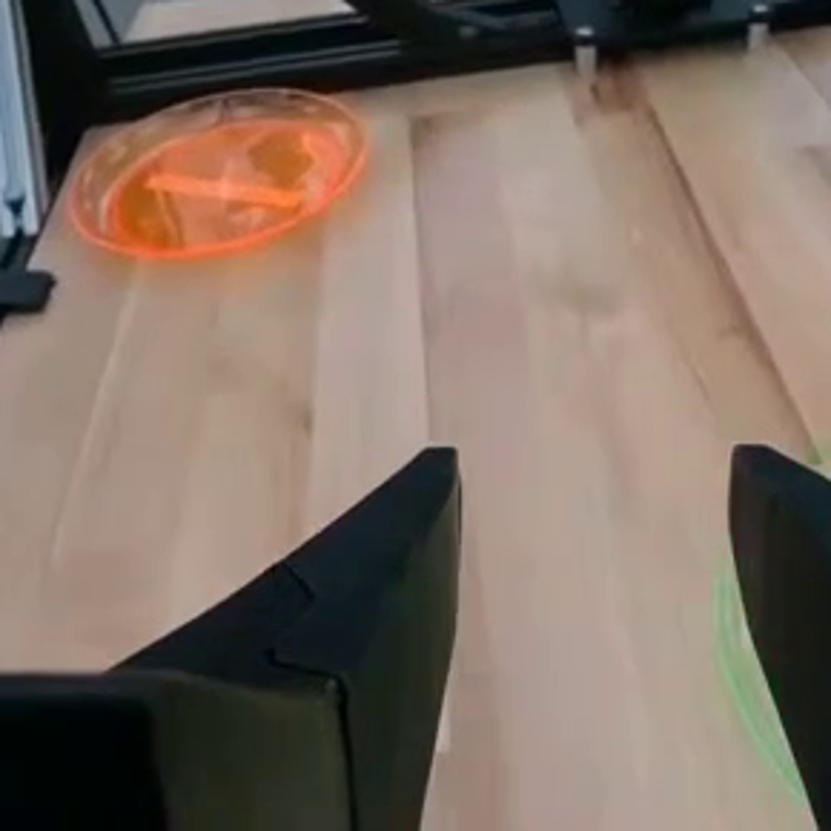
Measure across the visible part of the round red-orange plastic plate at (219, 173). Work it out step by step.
Actual size ≈ 15.5 cm
Edges: (70, 205), (365, 146)
Apparent size = √((365 - 70)² + (205 - 146)²) = 301 px
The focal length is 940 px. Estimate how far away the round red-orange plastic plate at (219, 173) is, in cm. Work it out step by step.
Depth = focal length · actual size / apparent size = 940 · 15.5 / 301 = 48.4 cm
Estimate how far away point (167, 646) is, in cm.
6.0
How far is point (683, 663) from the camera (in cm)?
27.6
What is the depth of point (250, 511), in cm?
33.1
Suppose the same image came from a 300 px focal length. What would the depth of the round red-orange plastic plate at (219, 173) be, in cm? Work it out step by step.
Depth = focal length · actual size / apparent size = 300 · 15.5 / 301 = 15.4 cm
